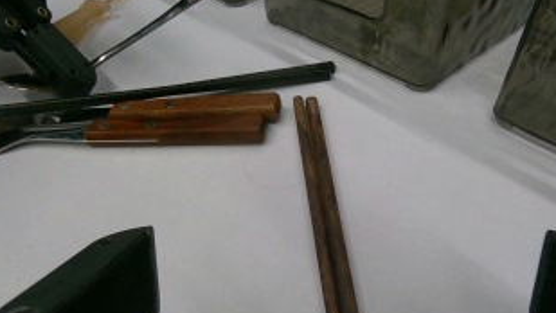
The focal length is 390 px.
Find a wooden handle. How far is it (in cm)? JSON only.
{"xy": [233, 103], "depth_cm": 21.4}
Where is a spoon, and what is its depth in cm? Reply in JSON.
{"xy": [27, 81], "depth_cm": 25.9}
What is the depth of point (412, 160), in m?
0.19
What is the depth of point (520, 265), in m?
0.15
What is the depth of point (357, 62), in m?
0.25
